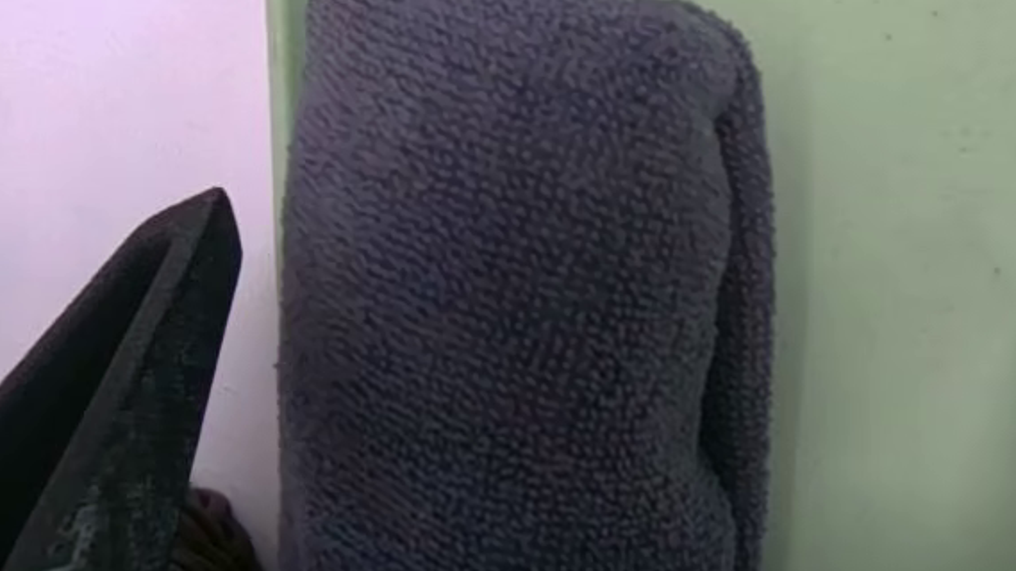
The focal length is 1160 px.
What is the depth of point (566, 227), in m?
0.11
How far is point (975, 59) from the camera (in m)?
0.13
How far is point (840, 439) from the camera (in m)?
0.15
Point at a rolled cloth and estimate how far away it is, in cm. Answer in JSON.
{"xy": [520, 413], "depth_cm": 11.3}
